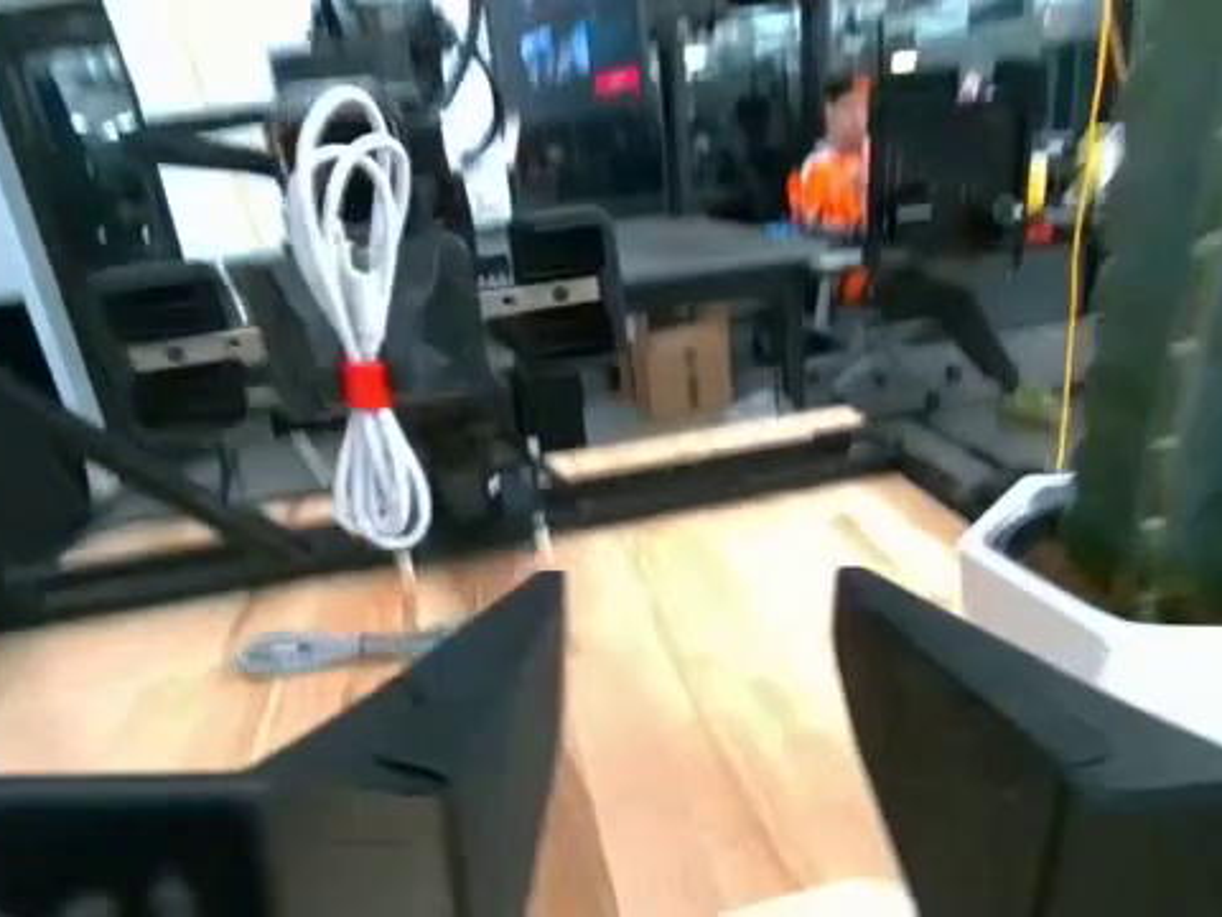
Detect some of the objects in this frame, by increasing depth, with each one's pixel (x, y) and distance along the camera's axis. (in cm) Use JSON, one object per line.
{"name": "black computer monitor", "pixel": [558, 59], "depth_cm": 118.0}
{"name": "black computer monitor", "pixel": [945, 169], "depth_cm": 227.2}

